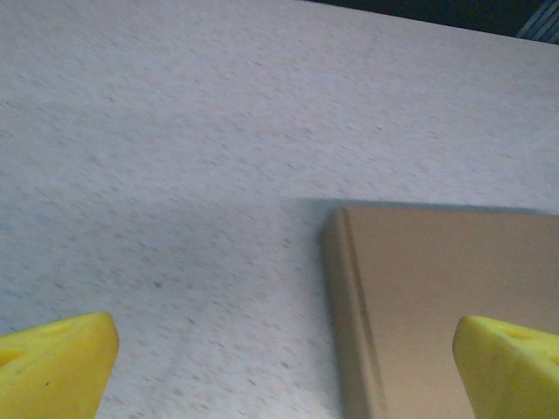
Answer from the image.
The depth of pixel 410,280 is 259 mm.
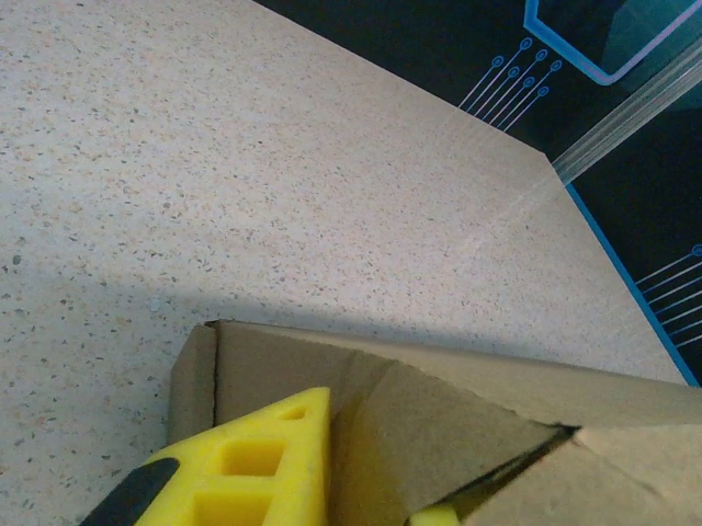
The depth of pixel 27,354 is 182 mm.
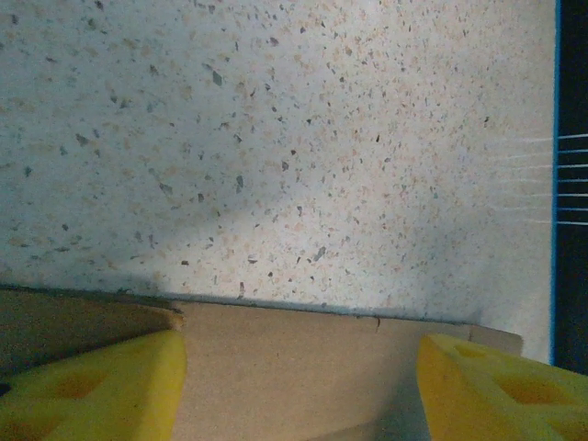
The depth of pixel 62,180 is 81 mm.
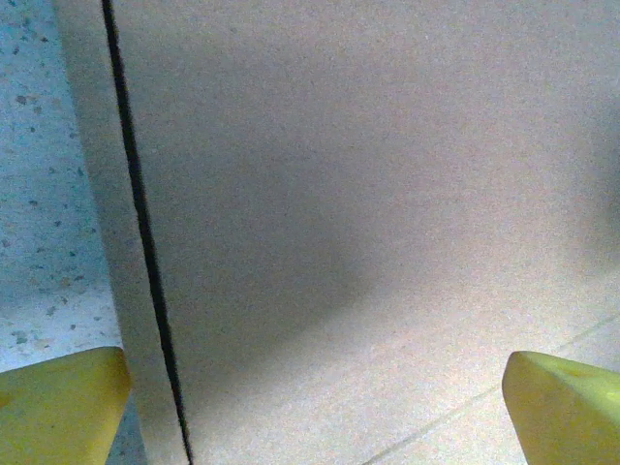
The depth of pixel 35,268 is 114 mm.
